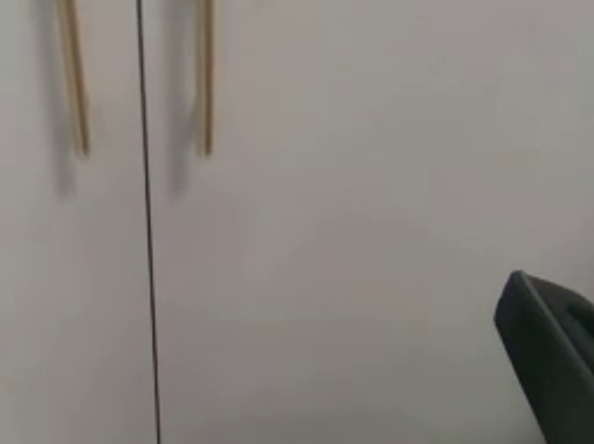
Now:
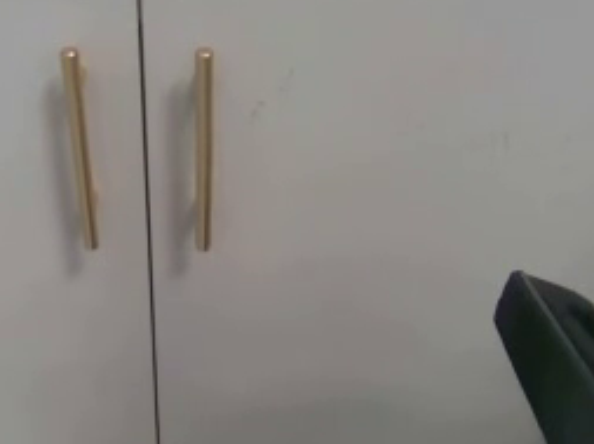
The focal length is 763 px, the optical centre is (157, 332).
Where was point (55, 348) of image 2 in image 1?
[45, 282]
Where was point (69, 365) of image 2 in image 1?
[61, 301]
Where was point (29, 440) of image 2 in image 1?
[19, 390]
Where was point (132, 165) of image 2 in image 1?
[127, 62]
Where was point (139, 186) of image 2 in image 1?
[135, 88]
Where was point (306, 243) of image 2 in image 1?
[315, 155]
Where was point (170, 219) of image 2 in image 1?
[168, 127]
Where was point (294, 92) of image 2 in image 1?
out of view
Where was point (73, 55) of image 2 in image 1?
out of view
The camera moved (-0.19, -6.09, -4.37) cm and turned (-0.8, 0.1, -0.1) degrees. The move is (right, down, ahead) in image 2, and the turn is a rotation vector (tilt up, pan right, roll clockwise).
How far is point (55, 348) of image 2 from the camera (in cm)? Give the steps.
Match in image 1: (45, 282)
Lens distortion: small
Corrected for the turn = (45, 282) rotated by (0.8, -0.1, 0.1) degrees = (44, 271)
Disparity in y = 271 - 348 = -77 px
Pixels from centre = 271 - 332 = -61 px
Depth = (focal length · move down - pixels from centre · move ahead) / disparity = (763 · (-6.09) - (-61) · (-4.37)) / (-77) = (-4646.67 - 266.57) / (-77) = -4913.24 / (-77) = 63.8 cm
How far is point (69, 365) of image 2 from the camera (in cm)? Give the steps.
Match in image 1: (61, 301)
Lens distortion: small
Corrected for the turn = (61, 301) rotated by (0.8, -0.1, 0.1) degrees = (60, 290)
Disparity in y = 290 - 365 = -75 px
Pixels from centre = 290 - 332 = -42 px
Depth = (focal length · move down - pixels from centre · move ahead) / disparity = (763 · (-6.09) - (-42) · (-4.37)) / (-75) = (-4646.67 - 183.54) / (-75) = -4830.21 / (-75) = 64.4 cm
